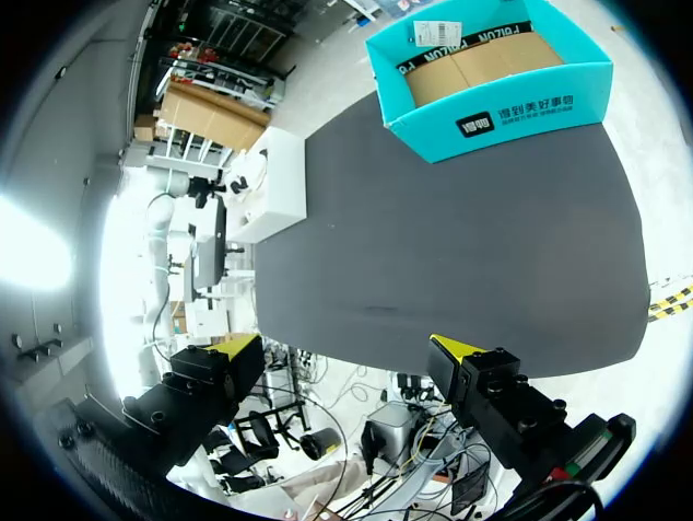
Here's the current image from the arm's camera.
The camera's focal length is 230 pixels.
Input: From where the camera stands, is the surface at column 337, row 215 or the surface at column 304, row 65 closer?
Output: The surface at column 337, row 215
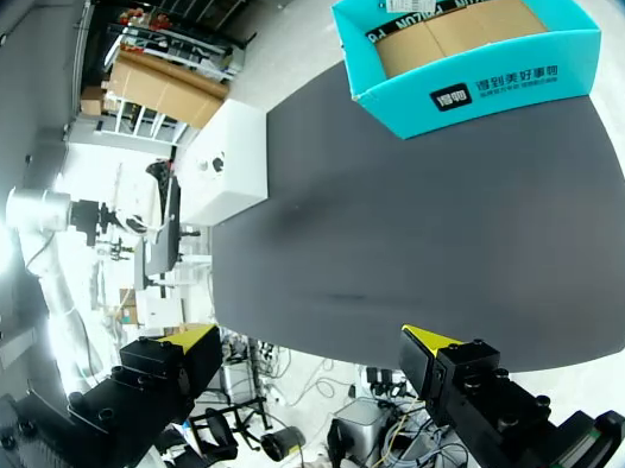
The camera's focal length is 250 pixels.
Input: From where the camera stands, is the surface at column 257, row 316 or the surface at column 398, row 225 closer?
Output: The surface at column 398, row 225
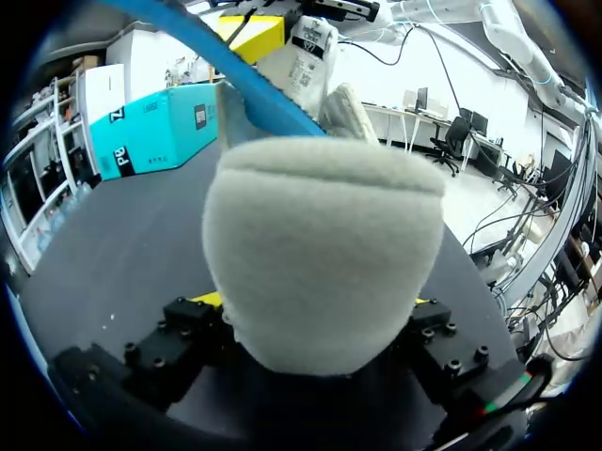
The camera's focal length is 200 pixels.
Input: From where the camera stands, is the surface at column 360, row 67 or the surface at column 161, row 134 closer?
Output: The surface at column 161, row 134
